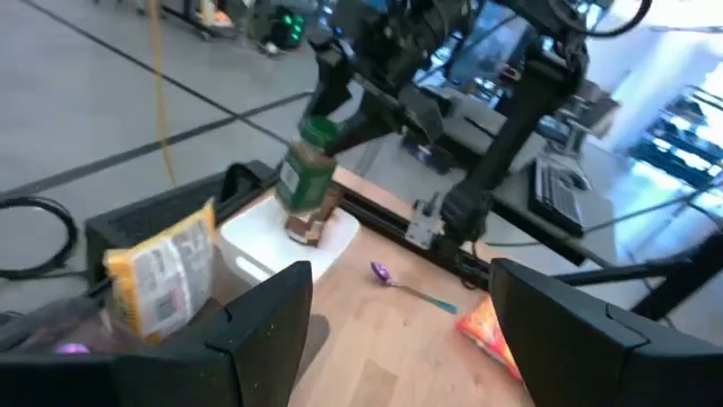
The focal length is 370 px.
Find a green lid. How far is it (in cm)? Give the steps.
Pixel: (320, 130)
Opposite edges: (302, 123), (335, 139)
Span in the image = sqrt((335 - 302)^2 + (139 - 123)^2) = 37 px
Actual span: about 3.8 cm
Distance = focal length * actual span / span in the image = 370 * 3.8 / 37 = 38.0 cm
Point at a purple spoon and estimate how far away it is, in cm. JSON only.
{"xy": [380, 270], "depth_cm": 61.9}
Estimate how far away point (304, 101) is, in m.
3.615
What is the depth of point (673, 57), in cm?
411.4
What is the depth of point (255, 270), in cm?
45.8
